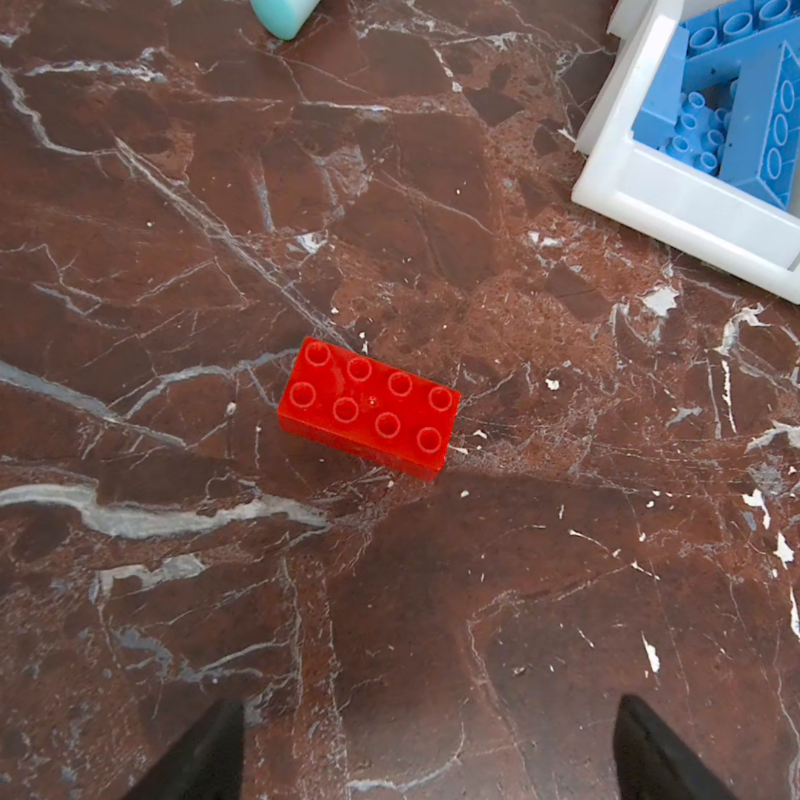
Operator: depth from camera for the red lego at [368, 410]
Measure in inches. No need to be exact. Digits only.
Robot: 7
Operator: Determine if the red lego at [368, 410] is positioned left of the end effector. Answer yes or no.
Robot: yes
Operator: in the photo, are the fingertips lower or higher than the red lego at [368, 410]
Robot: lower
